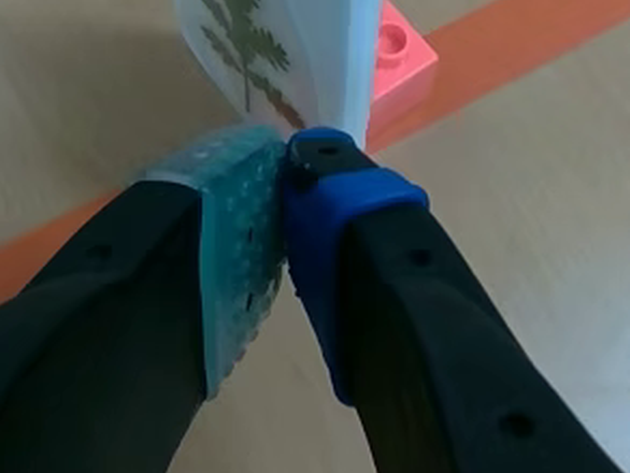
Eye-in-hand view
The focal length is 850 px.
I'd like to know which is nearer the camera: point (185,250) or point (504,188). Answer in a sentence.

Point (185,250) and point (504,188) differ in depth, and the closer of them is point (185,250).

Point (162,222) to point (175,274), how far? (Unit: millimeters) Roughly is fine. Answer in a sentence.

From point (162,222) to point (175,274) it is 6 mm.

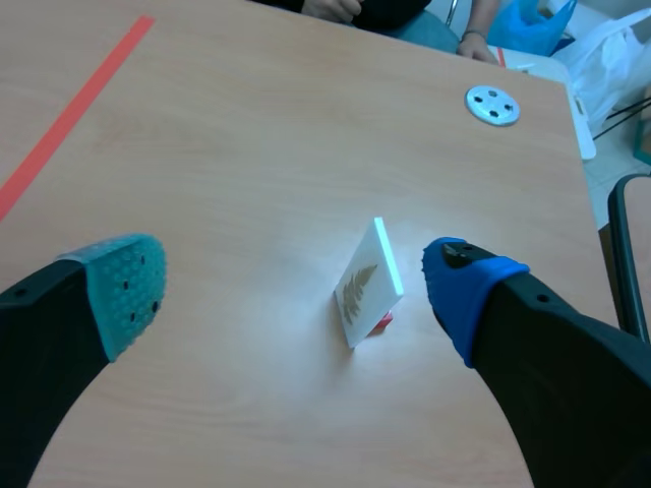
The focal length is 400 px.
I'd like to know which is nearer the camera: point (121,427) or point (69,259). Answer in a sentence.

Point (121,427) and point (69,259) differ in depth, and the closer of them is point (69,259).

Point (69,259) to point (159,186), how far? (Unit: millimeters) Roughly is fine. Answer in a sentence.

From point (69,259) to point (159,186) it is 334 mm.

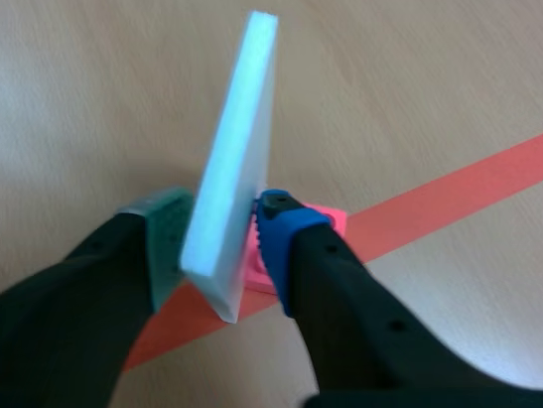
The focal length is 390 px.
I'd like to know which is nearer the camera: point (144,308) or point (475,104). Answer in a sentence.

Point (144,308) and point (475,104) differ in depth, and the closer of them is point (144,308).

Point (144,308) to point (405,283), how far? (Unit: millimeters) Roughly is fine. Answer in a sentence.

From point (144,308) to point (405,283) it is 106 mm.

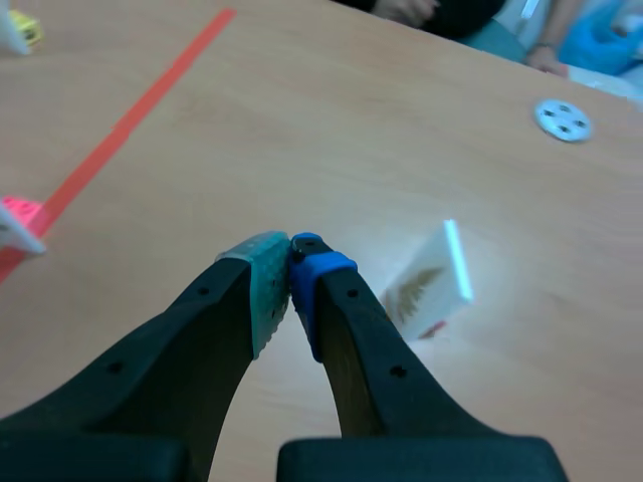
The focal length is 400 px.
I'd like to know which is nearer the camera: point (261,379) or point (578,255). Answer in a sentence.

Point (261,379) and point (578,255) differ in depth, and the closer of them is point (261,379).

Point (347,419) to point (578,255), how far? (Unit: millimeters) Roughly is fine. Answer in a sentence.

From point (347,419) to point (578,255) it is 433 mm.

